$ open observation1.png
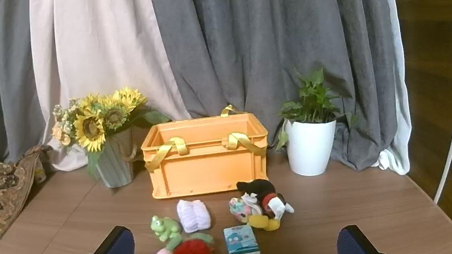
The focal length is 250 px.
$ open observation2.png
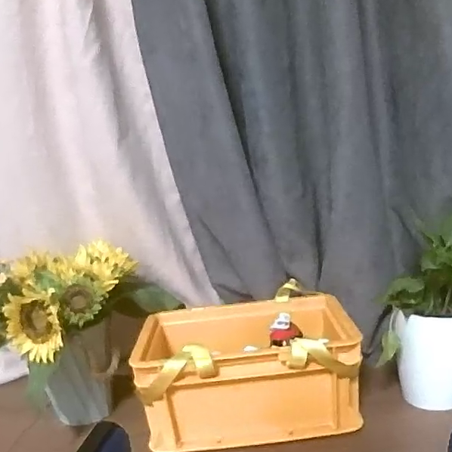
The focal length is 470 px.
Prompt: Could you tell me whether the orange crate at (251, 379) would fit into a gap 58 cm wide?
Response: Yes.

